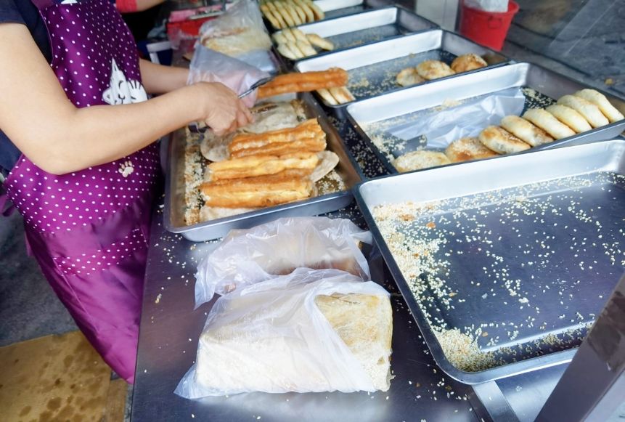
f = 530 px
Query: Which is nearer to us in this shot, the baked pastry seen at (258, 189) or the stainless steel tray seen at (395, 59)?
Result: The baked pastry.
Query: Which is nearer to us in this shot, pixel (71, 199) or the plastic bag of flatbread seen at (295, 338)?
Result: The plastic bag of flatbread seen at (295, 338).
Query: Which is nearer to us in this shot, the golden brown pastry seen at (260, 165) or pixel (68, 22)?
Result: Pixel (68, 22).
